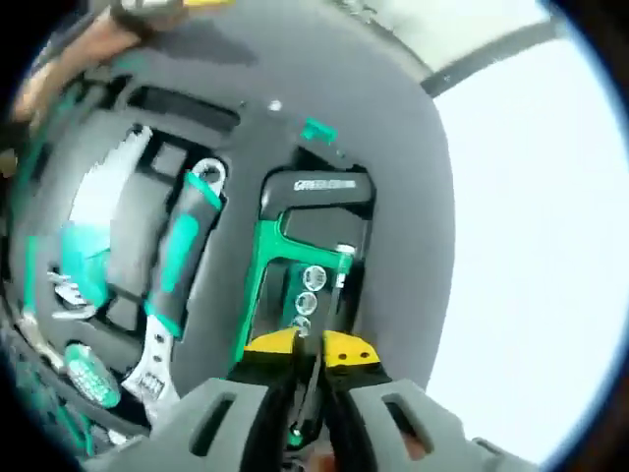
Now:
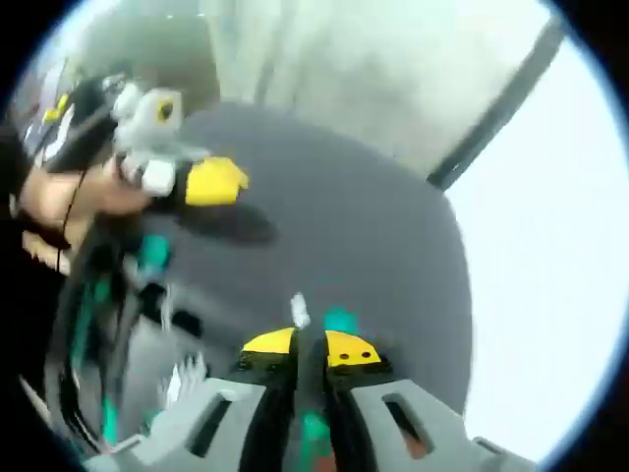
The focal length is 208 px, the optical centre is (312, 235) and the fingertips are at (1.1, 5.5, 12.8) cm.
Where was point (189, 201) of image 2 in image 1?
[185, 4]
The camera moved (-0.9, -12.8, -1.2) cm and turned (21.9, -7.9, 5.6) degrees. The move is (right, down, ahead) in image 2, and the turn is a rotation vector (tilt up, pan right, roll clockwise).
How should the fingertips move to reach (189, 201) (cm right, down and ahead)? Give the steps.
Same point in image 1: (185, 4)
Lens distortion: too large to triangulate
Depth ≈ 16.4 cm
Right of the camera ≈ -11.2 cm
Down from the camera ≈ -3.2 cm
From the fingertips = (right, down, depth) - fingertips = (-11.2, -3.2, 16.4) - (1.1, 5.5, 12.8) = (-12.3, -8.7, 3.6) cm
Between the fingers? no
